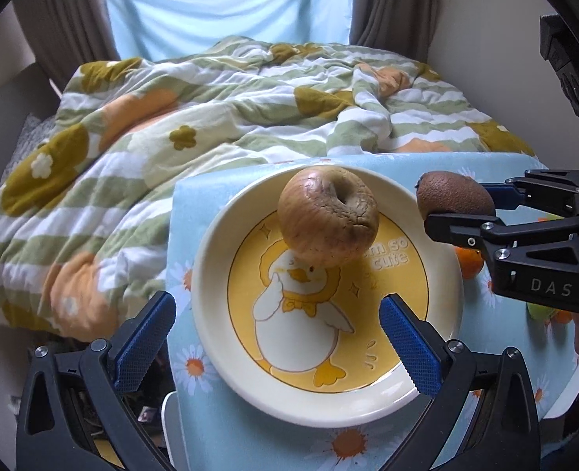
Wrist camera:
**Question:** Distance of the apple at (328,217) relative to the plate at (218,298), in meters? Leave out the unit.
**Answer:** 0.096

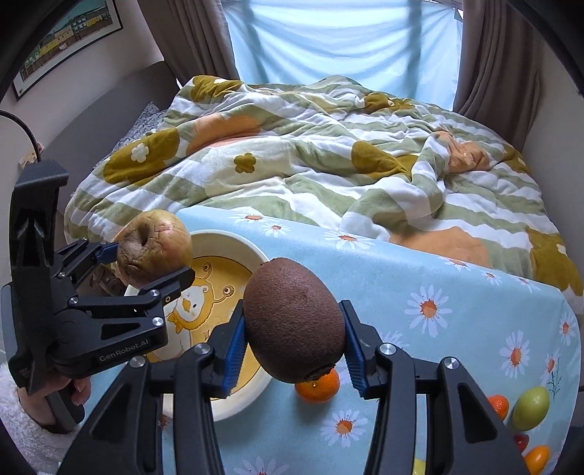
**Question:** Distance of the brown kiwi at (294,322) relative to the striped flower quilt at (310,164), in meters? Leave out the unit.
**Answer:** 0.562

